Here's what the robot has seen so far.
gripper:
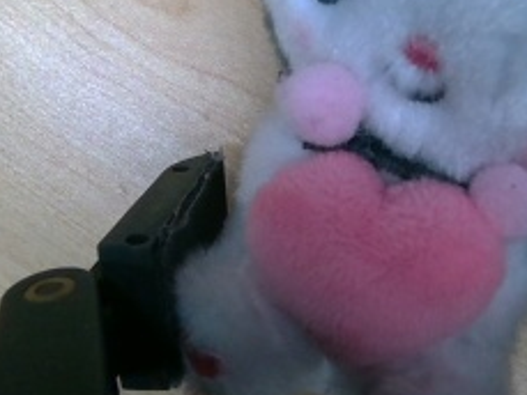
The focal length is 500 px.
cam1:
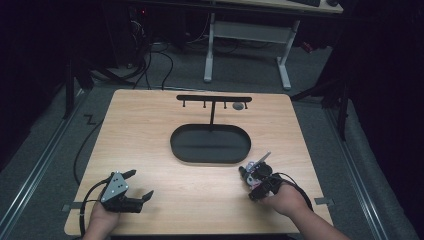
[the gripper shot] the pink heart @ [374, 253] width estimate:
2.8 cm
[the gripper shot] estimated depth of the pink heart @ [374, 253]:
5.8 cm
